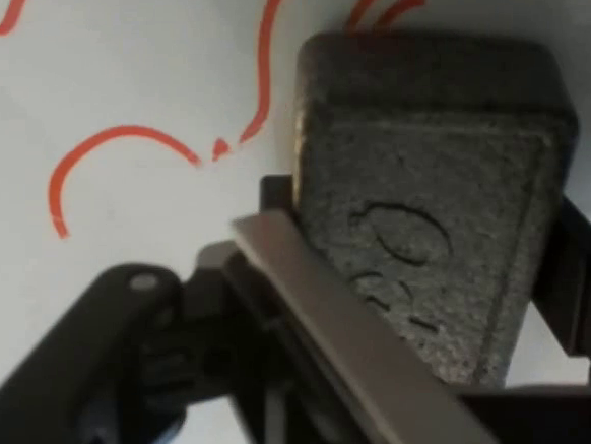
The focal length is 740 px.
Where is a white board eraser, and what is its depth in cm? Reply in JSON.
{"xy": [433, 183], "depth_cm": 13.7}
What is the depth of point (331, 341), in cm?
9.1
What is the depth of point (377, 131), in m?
0.132
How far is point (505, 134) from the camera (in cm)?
13.1
